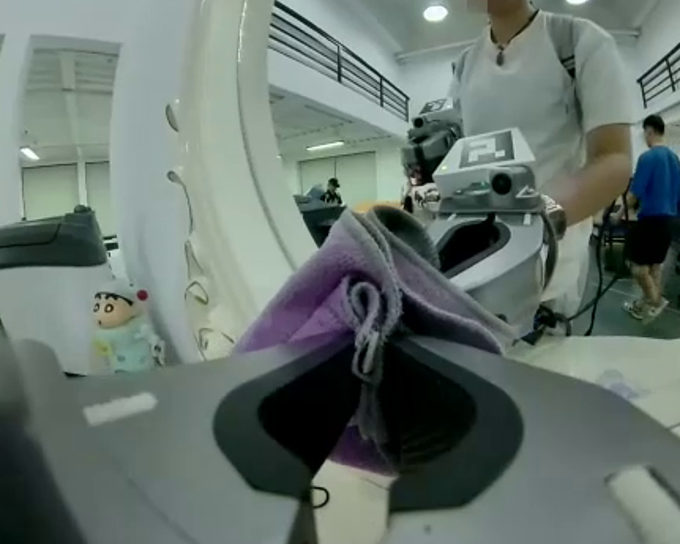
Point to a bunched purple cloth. (344,294)
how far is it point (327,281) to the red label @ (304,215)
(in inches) No red label in this image
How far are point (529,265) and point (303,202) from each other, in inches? 32.9in
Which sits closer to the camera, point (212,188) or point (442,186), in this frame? Point (212,188)
